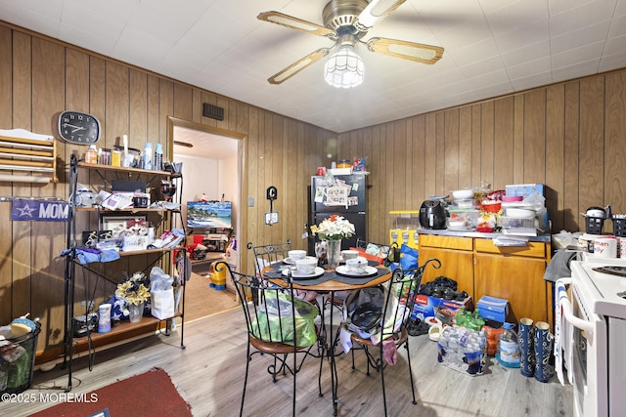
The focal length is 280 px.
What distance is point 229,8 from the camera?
184cm

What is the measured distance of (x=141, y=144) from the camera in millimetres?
2670

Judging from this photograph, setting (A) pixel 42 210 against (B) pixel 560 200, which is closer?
(A) pixel 42 210

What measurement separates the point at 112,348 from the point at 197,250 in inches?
140

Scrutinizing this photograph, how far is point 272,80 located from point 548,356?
281 centimetres

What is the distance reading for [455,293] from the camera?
279 centimetres

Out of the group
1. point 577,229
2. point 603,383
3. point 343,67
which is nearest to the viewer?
point 603,383

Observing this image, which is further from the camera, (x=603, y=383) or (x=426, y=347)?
(x=426, y=347)

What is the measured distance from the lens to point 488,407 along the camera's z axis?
5.57ft

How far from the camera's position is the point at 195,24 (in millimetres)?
2008

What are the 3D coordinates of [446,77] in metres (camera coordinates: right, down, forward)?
(1.34, -1.31, 2.78)

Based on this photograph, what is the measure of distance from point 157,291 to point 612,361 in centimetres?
273

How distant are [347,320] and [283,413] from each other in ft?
2.15

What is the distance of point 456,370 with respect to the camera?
6.88ft

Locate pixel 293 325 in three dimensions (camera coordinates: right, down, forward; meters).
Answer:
(-0.10, 0.62, 1.48)

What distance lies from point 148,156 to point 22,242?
1.09 meters

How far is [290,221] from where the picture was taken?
161 inches

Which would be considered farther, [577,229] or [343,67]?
[577,229]

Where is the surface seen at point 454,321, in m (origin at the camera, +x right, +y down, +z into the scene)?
(1.34, 1.08, 2.64)

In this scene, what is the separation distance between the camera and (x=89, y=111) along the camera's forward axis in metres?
2.37

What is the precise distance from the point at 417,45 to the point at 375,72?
1.11m

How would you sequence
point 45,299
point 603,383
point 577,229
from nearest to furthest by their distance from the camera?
point 603,383 → point 45,299 → point 577,229

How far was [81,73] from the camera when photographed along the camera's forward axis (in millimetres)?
2326
